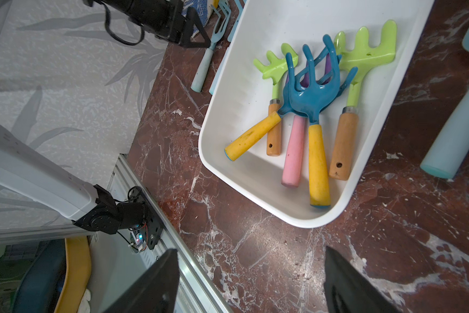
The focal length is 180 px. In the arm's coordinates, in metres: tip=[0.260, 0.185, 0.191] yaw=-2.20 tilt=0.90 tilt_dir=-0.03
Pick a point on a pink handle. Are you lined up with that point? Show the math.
Pink handle: pixel (291, 174)
Where the gripper would land if it went straight down: (330, 224)
Gap right in the picture: about -0.041 m
Gap up in the picture: about 0.062 m
Picture right, in the arm's axes = (cos(yaw), sin(yaw)) = (cos(-2.20), sin(-2.20)) = (-0.589, -0.808)
Picture up, in the arm's axes = (-sin(yaw), cos(yaw)) = (0.808, -0.589)
Move = gap right * picture right + gap up * picture up = -0.041 * (-0.589, -0.808) + 0.062 * (0.808, -0.589) = (0.074, -0.003) m
Goal = tip + move = (0.260, 0.185) + (0.074, -0.003) = (0.334, 0.182) m
Length of the move = sqrt(0.074^2 + (-0.003)^2) = 0.074 m
Lined up (within 0.02 m)? 0.074 >= 0.02, so no
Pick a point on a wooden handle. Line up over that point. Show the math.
Wooden handle: pixel (349, 119)
Where the gripper would land if it went straight down: (330, 224)
Gap right in the picture: about 0.038 m
Gap up in the picture: about 0.121 m
Picture right, in the arm's axes = (cos(yaw), sin(yaw)) = (cos(-2.20), sin(-2.20)) = (-0.589, -0.808)
Picture up, in the arm's axes = (-sin(yaw), cos(yaw)) = (0.808, -0.589)
Move = gap right * picture right + gap up * picture up = 0.038 * (-0.589, -0.808) + 0.121 * (0.808, -0.589) = (0.075, -0.102) m
Goal = tip + move = (0.260, 0.185) + (0.075, -0.102) = (0.335, 0.083) m
Length of the move = sqrt(0.075^2 + (-0.102)^2) = 0.127 m
Lined up to begin with (within 0.02 m)? 0.127 >= 0.02, so no
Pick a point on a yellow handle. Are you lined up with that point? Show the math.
Yellow handle: pixel (256, 133)
Where the gripper would land if it went straight down: (330, 224)
Gap right in the picture: about -0.086 m
Gap up in the picture: about 0.122 m
Picture right, in the arm's axes = (cos(yaw), sin(yaw)) = (cos(-2.20), sin(-2.20)) = (-0.589, -0.808)
Picture up, in the arm's axes = (-sin(yaw), cos(yaw)) = (0.808, -0.589)
Move = gap right * picture right + gap up * picture up = -0.086 * (-0.589, -0.808) + 0.122 * (0.808, -0.589) = (0.149, -0.002) m
Goal = tip + move = (0.260, 0.185) + (0.149, -0.002) = (0.409, 0.183) m
Length of the move = sqrt(0.149^2 + (-0.002)^2) = 0.149 m
Lined up (within 0.02 m)? 0.149 >= 0.02, so no
